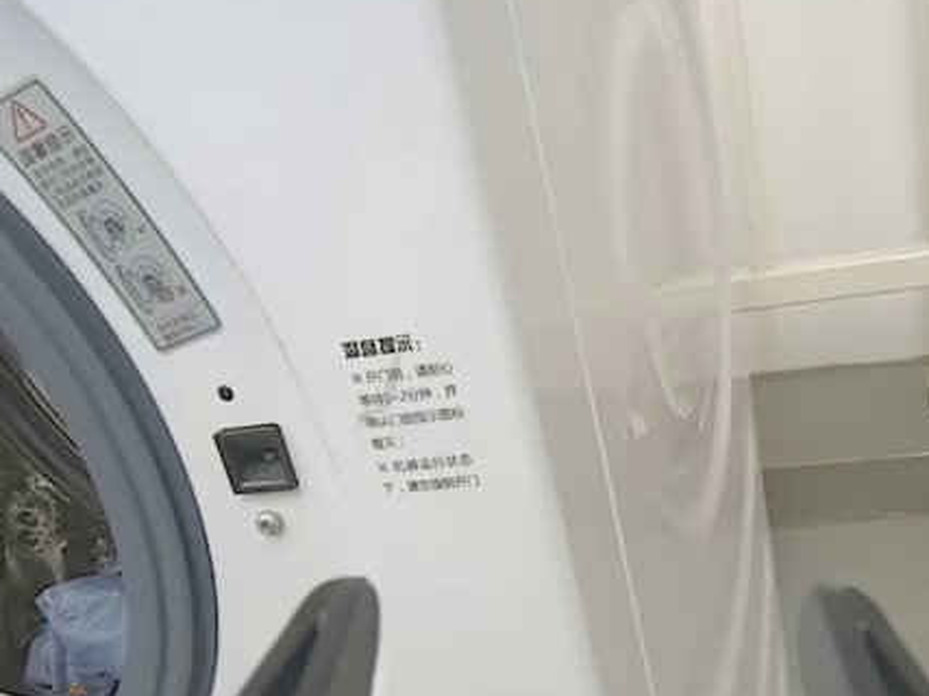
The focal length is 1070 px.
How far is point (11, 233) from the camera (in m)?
0.31
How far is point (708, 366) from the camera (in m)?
0.51
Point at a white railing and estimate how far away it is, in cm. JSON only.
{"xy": [880, 272], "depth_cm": 100.6}
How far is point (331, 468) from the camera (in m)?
0.30
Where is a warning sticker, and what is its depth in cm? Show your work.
Location: (29, 127)
Endpoints: (6, 96), (198, 338)
Span in pixels = √((198 − 6)² + (338 − 96)²) = 309 px
Physical span ≈ 8.2 cm
Distance from the camera = focal length × physical span ÷ span in pixels = 1070 × 8.2 ÷ 309 = 28.4 cm
